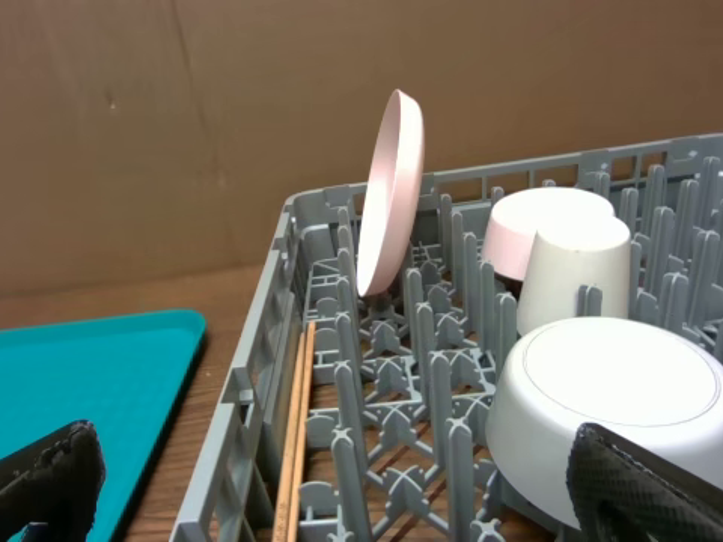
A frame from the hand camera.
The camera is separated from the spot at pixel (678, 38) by 539 millimeters.
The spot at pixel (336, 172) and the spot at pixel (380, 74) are 121 millimeters apart.
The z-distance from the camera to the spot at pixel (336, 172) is 592 millimeters.
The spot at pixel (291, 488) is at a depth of 278 millimeters.
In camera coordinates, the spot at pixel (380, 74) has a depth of 545 millimeters.
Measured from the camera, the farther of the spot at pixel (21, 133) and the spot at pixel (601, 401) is the spot at pixel (21, 133).
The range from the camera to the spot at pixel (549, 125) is 575 millimeters.
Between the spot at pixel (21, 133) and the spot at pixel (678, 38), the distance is 754 millimeters.
